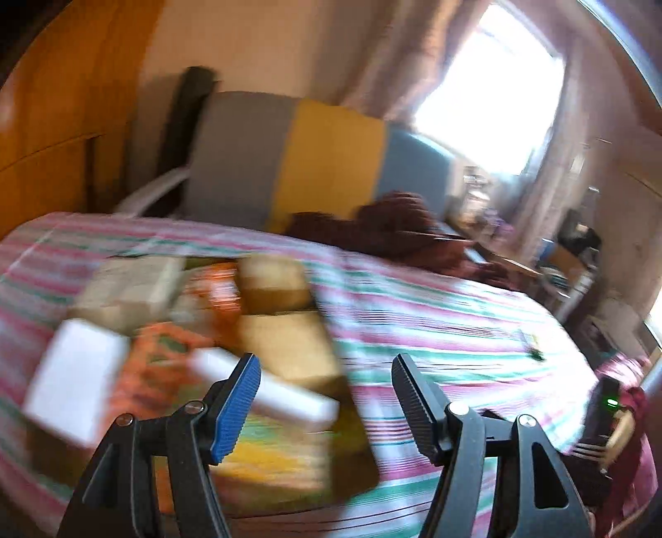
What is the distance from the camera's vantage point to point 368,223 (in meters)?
0.578

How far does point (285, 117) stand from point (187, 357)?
951 millimetres

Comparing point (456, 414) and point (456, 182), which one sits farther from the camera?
point (456, 182)

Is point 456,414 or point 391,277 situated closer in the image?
point 456,414

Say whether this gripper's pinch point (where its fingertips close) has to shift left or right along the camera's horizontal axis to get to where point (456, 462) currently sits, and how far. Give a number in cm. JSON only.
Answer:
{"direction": "right", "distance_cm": 3.5}

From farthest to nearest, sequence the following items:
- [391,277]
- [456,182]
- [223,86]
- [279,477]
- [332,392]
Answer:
[456,182] → [223,86] → [391,277] → [332,392] → [279,477]

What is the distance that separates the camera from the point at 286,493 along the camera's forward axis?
11.8 cm

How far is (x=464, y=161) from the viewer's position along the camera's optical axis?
122.1 centimetres

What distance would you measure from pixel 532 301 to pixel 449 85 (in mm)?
1225

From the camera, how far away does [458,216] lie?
1264mm

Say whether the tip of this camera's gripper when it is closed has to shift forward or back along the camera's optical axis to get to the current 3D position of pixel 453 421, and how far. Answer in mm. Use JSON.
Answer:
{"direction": "back", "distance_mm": 64}

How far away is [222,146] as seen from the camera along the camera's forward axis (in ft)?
2.621

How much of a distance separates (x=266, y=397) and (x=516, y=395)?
0.396m

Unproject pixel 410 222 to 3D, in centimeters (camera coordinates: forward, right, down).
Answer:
(55.9, 19.8, -15.6)

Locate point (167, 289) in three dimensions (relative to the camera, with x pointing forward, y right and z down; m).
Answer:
(0.221, -0.159, 0.001)

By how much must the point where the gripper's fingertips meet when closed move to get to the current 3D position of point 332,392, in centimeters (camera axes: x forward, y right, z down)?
(6.9, 0.6, 5.2)

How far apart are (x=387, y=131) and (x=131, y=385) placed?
111.9cm

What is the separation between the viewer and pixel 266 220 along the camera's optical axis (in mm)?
951

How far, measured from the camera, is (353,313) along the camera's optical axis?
0.363 m

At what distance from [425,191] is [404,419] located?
3.357 feet

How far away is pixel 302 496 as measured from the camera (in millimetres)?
119

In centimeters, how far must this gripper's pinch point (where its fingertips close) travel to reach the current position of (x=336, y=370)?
8.5

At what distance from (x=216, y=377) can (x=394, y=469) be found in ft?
0.585

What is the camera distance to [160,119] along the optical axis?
2.749ft

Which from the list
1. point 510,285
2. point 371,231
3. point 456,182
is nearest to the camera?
point 371,231

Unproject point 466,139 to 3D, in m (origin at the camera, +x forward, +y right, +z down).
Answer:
(1.167, 0.853, -0.900)
